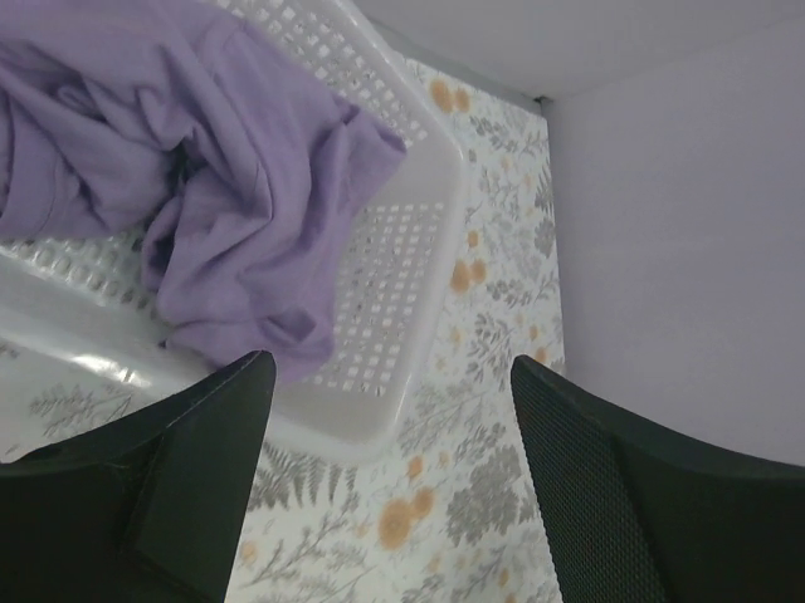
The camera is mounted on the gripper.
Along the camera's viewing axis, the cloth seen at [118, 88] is 23.6 centimeters out.
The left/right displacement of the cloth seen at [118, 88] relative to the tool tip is 13.2 centimeters left.
